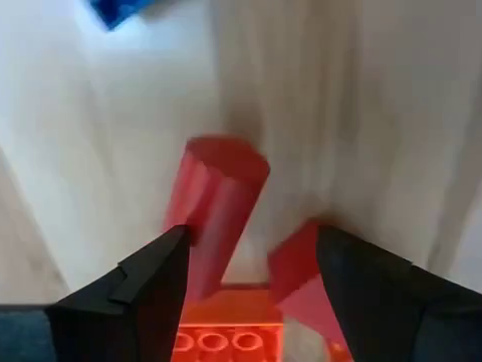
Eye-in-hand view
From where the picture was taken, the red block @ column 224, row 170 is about 10.6 centimeters away.
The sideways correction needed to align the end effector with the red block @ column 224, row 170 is 0.9 centimeters left.
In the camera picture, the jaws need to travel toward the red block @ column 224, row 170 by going up.
